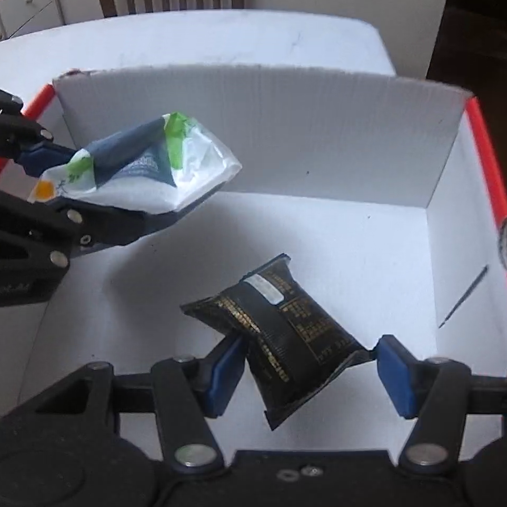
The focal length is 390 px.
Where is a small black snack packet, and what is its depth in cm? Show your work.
Position in the image: (299, 348)
Endpoints: (240, 281), (321, 389)
Apparent size = √((321 - 240)² + (389 - 281)²) = 135 px
Real size ≈ 5.1 cm
Depth = focal length · real size / apparent size = 390 · 5.1 / 135 = 14.7 cm
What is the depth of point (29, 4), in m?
0.793
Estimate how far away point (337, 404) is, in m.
0.211
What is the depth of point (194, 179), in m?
0.178
